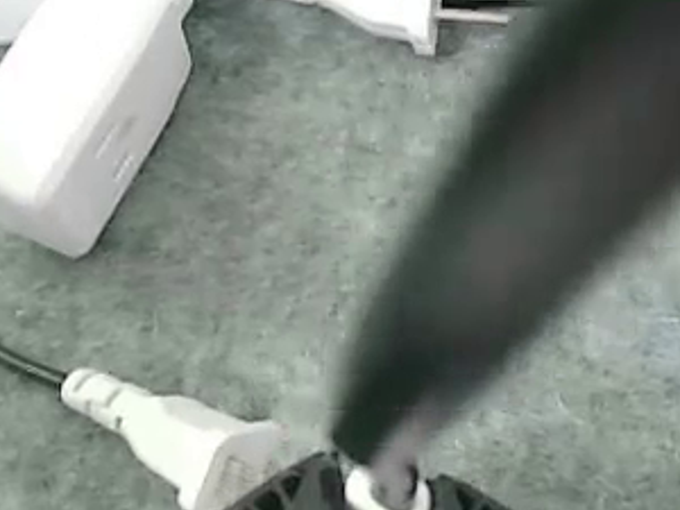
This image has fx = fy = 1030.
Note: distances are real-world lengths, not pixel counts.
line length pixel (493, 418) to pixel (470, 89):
66 mm
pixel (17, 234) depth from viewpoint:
218 mm
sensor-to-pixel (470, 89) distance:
203 mm
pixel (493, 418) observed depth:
180 mm
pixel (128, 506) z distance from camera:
192 mm
